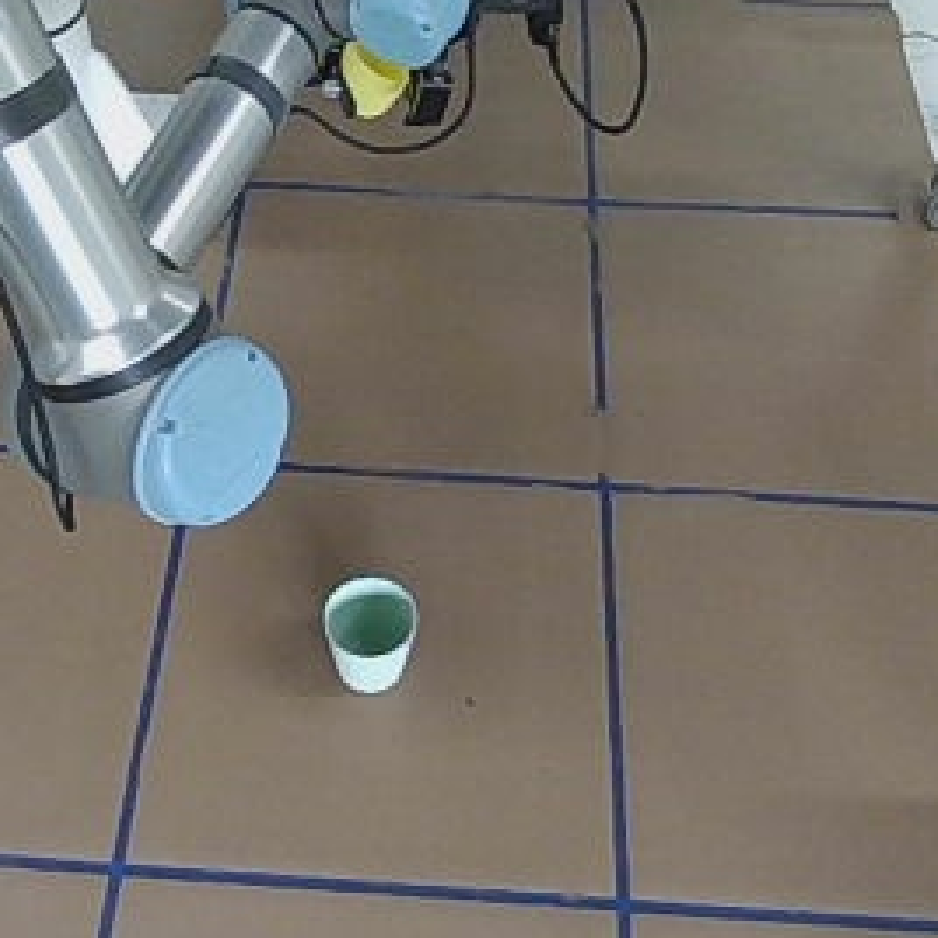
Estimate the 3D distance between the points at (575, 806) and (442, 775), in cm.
11.1
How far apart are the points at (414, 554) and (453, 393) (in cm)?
19.9
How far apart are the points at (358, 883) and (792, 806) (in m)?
0.360
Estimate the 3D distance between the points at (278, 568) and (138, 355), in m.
0.467
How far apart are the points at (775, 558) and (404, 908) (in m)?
0.476
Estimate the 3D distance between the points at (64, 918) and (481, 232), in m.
0.848
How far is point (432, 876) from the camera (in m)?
1.020
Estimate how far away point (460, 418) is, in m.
1.282
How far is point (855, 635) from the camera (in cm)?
114.9
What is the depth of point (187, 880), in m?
1.019
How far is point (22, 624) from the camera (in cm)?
114.9
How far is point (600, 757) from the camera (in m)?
1.080
